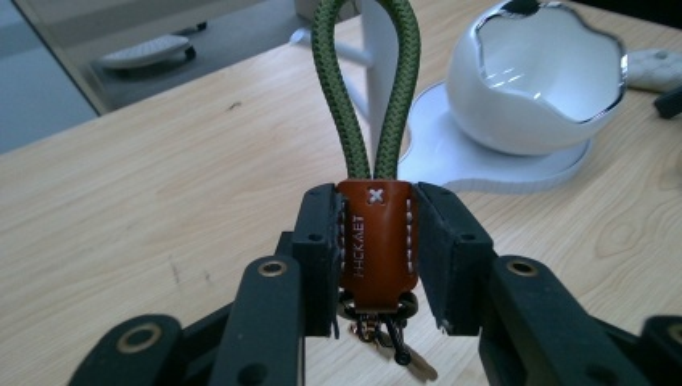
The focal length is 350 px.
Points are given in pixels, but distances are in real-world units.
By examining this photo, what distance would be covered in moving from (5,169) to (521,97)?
0.506m

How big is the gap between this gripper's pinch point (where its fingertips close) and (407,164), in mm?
208

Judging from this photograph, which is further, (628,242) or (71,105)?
(71,105)

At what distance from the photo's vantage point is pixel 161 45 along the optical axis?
65.61 inches

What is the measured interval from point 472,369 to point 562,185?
0.591ft

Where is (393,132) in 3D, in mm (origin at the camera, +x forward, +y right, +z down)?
(101, 15, -18)

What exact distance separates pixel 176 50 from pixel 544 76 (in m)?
1.813

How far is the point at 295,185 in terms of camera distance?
0.319 meters

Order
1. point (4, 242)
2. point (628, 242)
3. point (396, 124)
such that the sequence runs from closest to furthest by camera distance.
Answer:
point (396, 124) < point (628, 242) < point (4, 242)

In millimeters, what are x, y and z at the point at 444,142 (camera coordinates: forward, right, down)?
(324, 96, -47)

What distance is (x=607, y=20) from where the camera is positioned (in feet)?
1.571

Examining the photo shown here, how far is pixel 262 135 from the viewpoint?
1.219ft

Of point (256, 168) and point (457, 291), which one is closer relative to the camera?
point (457, 291)

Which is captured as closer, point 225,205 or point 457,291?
point 457,291

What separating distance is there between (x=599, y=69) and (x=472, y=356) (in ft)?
0.799

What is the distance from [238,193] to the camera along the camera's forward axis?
318 mm

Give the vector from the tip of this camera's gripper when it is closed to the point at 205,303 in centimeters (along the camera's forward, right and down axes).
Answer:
(13.5, -10.7, 7.1)

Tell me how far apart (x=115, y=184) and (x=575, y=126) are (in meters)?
0.402

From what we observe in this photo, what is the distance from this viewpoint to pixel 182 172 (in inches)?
13.55

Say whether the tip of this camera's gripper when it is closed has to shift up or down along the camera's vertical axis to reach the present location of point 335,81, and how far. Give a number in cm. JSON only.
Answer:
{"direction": "up", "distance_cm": 4.0}

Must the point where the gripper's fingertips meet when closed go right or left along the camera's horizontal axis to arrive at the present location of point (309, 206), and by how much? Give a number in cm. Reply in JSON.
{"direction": "left", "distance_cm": 1.8}

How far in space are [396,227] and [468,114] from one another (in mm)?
209

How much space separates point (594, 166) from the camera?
0.307m

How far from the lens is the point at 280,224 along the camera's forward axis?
0.952ft

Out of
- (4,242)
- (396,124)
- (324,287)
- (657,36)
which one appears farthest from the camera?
(657,36)

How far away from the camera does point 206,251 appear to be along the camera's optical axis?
0.279m

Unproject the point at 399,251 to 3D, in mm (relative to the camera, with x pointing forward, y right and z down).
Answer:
(97, 16, 16)
